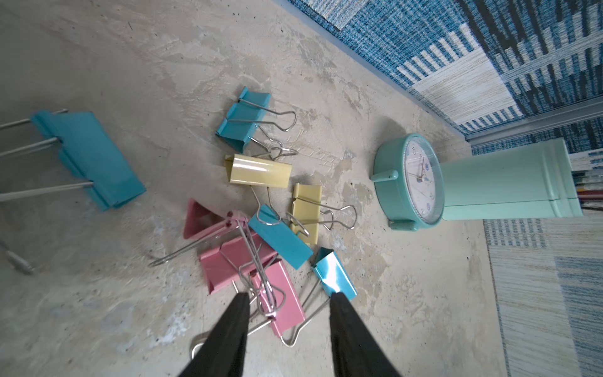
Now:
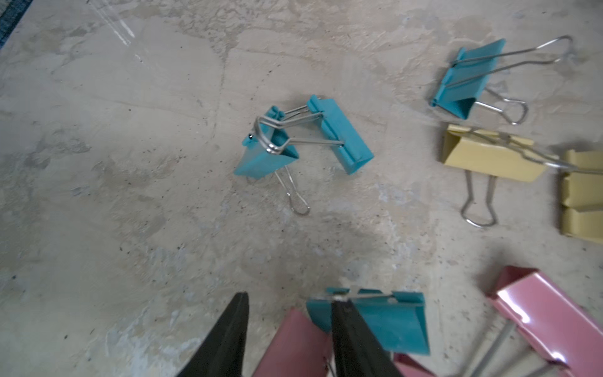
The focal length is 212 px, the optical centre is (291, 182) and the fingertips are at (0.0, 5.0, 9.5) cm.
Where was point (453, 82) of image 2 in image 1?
[233, 119]
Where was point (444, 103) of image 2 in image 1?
[224, 137]
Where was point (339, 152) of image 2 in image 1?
[89, 194]
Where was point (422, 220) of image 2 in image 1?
[198, 248]
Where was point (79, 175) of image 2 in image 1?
out of view
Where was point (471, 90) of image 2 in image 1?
[242, 133]
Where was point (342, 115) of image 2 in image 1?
[104, 137]
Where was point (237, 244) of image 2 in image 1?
out of view
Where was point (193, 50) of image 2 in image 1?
out of view
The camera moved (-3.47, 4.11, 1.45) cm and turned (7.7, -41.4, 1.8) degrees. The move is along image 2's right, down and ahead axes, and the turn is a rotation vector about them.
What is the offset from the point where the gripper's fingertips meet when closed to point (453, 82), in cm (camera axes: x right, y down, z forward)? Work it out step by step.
In image 1: (233, 119)
Lens distortion: small
With the camera's turn undone = (233, 119) rotated by (-7.7, 41.4, -1.8) degrees = (393, 146)
Disparity in y = 146 − 82 = 64 px
Pixels from centre = 146 − 182 = -36 px
Depth = (focal length × move down − pixels from centre × move ahead) ÷ disparity = (212 × 4.11 − (-36) × 1.45) ÷ 64 = (871.32 − (-52.2)) ÷ 64 = 923.52 ÷ 64 = 14.4 cm
Right of the camera ≈ 11.1 cm
Down from the camera ≈ -6.4 cm
From the fingertips = (right, down, depth) − fingertips = (11.1, -6.4, 14.4) − (0.0, 5.0, 9.5) = (11.1, -11.4, 4.9) cm
Would the fingertips close on that exact spot? no
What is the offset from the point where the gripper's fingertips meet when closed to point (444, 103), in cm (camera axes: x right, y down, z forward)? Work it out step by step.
In image 1: (224, 137)
Lens distortion: small
With the camera's turn undone = (224, 137) rotated by (-7.7, 41.4, -1.8) degrees = (384, 166)
Disparity in y = 166 − 103 = 63 px
Pixels from centre = 166 − 182 = -16 px
Depth = (focal length × move down − pixels from centre × move ahead) ÷ disparity = (212 × 4.11 − (-16) × 1.45) ÷ 63 = (871.32 − (-23.2)) ÷ 63 = 894.52 ÷ 63 = 14.2 cm
Right of the camera ≈ 10.3 cm
Down from the camera ≈ -5.0 cm
From the fingertips = (right, down, depth) − fingertips = (10.3, -5.0, 14.2) − (0.0, 5.0, 9.5) = (10.3, -10.0, 4.7) cm
Would the fingertips close on that exact spot? no
